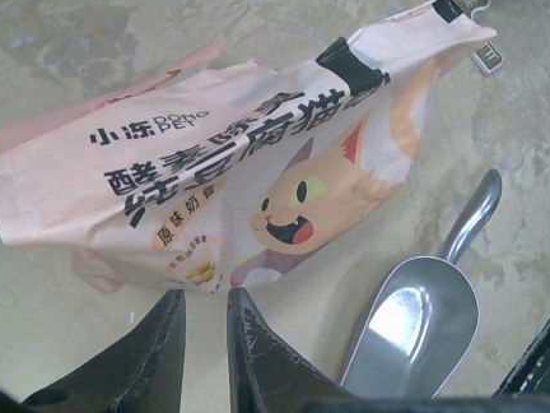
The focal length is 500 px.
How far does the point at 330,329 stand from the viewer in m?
0.386

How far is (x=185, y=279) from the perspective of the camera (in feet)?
0.811

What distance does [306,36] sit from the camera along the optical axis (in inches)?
17.54

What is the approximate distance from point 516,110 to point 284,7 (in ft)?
0.799

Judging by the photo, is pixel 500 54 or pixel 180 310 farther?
pixel 500 54

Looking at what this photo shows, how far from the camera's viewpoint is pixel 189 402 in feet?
1.121

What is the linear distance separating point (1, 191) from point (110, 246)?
5.1cm

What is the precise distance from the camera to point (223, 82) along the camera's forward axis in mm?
301

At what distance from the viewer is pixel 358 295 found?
40.0 cm

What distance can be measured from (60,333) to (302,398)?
0.992ft

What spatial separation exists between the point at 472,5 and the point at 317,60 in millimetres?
324

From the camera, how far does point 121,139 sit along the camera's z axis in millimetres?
250

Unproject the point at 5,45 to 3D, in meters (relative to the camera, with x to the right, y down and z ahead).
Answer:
(-0.207, -0.124, 0.364)

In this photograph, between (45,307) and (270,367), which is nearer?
(270,367)

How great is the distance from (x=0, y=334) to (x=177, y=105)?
7.70 inches

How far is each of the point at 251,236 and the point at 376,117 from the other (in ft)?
0.329

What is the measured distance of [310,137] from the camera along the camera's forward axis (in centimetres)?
27.1

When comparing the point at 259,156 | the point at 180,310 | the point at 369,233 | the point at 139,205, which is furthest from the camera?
the point at 369,233

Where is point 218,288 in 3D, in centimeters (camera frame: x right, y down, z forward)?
(-3.1, 4.4, 26.4)

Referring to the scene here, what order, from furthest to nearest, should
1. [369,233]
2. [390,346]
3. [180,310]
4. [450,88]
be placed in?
[450,88] > [369,233] > [390,346] > [180,310]

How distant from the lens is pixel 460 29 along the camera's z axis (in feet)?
0.950

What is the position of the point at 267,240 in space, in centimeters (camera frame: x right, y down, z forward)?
(-0.5, 2.0, 29.6)

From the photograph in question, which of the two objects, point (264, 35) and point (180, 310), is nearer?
point (180, 310)
